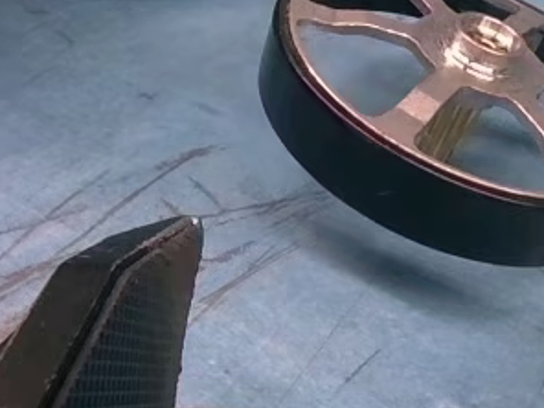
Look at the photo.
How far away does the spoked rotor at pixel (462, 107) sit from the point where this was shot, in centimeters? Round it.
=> 14cm
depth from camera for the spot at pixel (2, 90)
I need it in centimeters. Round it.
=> 19cm
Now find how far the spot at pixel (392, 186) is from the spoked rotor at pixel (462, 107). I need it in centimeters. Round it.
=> 3cm
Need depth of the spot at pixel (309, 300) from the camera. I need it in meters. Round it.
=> 0.14m
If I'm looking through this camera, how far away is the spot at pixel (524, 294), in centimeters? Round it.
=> 14cm
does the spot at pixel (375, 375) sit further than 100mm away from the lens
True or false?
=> true
